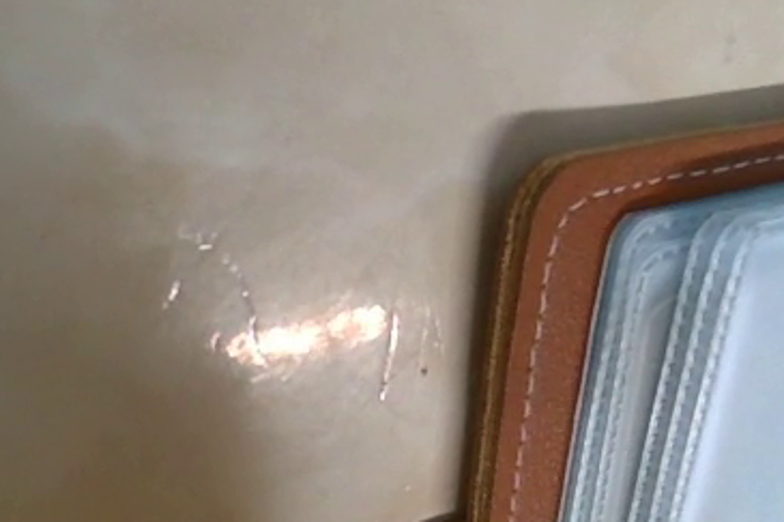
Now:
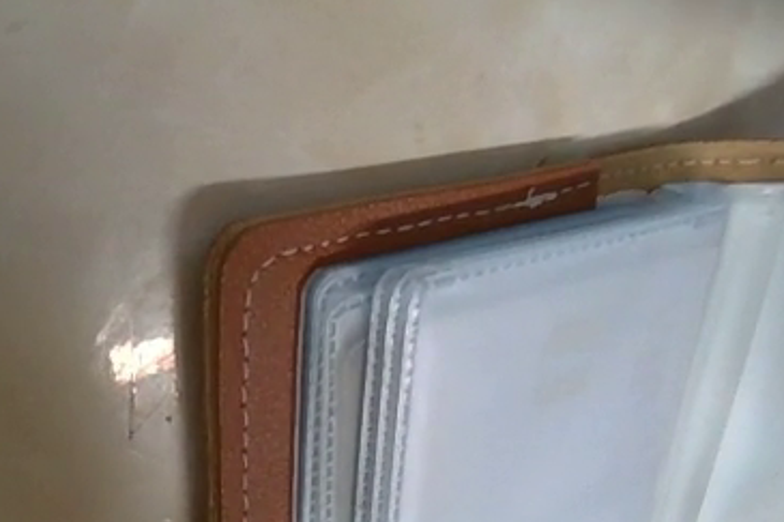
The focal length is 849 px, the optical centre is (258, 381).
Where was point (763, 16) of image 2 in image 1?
out of view
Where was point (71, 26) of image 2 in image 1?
out of view
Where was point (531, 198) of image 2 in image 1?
out of view
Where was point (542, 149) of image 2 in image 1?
out of view
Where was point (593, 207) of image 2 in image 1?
out of view
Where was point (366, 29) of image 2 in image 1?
out of view
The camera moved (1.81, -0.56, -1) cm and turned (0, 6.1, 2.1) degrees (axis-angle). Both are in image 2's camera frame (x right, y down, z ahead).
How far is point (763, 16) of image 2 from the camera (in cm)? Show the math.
Same point in image 1: out of view, so can't triangulate
Depth: about 12.1 cm
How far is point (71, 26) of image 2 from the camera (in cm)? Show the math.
Same point in image 1: out of view, so can't triangulate
Depth: about 7.3 cm
